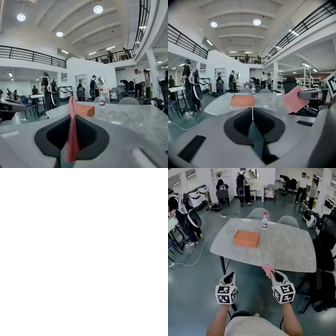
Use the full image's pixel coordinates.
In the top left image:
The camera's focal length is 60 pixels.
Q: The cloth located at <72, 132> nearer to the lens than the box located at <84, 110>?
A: yep
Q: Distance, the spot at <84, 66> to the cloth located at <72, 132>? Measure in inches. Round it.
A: 175 in or so.
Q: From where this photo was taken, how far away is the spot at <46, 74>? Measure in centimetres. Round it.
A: Around 174 cm.
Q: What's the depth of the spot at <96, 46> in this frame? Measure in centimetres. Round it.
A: That's 636 cm.
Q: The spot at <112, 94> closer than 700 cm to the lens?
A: yep
